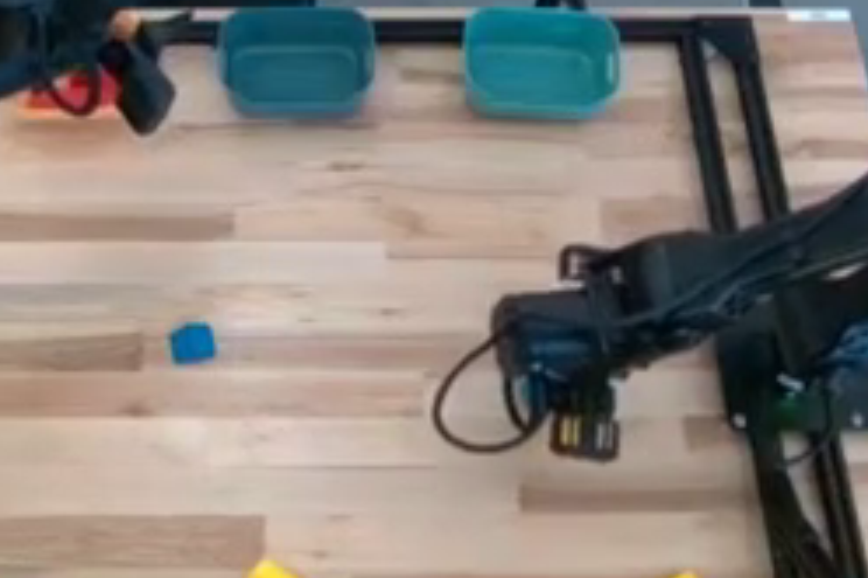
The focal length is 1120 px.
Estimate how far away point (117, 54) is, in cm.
84.7
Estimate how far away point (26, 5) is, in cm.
72.5
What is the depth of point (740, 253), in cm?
75.2
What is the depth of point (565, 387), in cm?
94.9
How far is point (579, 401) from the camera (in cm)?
93.7
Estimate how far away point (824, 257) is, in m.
0.72
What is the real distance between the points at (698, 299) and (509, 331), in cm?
14.2
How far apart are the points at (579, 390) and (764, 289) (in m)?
0.22
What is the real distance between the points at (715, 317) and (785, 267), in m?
0.06
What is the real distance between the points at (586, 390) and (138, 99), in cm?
44.3
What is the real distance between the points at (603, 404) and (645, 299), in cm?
18.7
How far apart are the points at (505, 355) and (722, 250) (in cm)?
18.0
